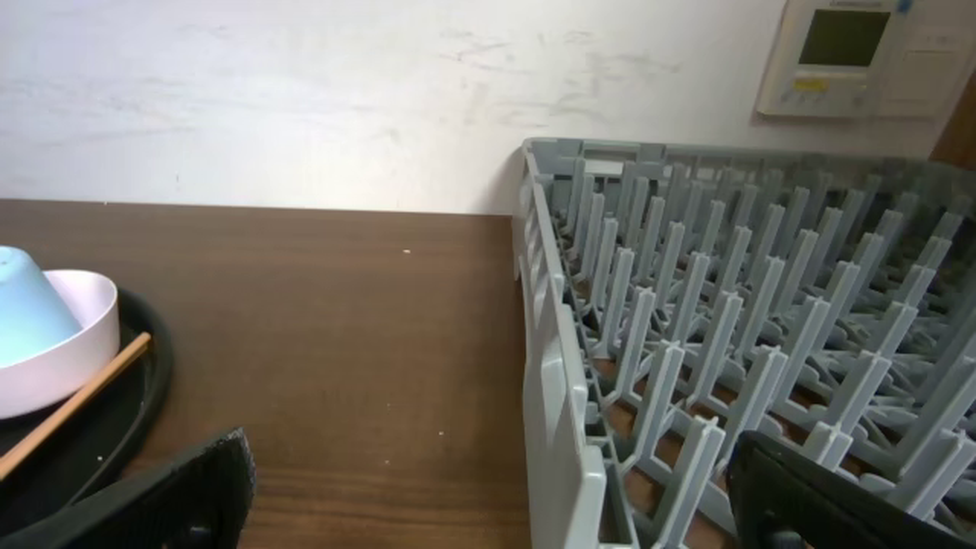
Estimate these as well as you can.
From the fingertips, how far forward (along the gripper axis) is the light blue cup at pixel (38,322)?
Roughly 0.190 metres ahead of the tips.
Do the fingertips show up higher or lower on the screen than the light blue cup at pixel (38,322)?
The fingertips are lower in the image.
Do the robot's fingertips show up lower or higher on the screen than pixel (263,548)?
The robot's fingertips are higher in the picture.
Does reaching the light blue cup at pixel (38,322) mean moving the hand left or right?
Left, no doubt.
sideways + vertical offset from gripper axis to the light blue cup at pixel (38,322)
Go 0.277 metres left and 0.083 metres down.
